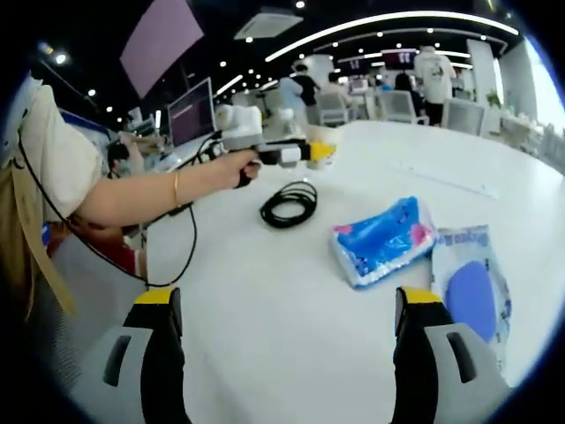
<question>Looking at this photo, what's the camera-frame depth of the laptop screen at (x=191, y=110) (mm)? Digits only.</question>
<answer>610</answer>
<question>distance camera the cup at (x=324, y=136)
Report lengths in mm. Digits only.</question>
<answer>300</answer>
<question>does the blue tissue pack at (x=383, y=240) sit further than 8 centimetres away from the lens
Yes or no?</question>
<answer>yes</answer>
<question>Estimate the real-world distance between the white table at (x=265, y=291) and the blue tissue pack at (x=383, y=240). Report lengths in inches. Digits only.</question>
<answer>6.4</answer>
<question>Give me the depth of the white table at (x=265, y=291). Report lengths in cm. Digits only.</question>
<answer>21.8</answer>
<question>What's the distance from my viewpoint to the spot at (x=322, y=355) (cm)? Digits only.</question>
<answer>13.5</answer>
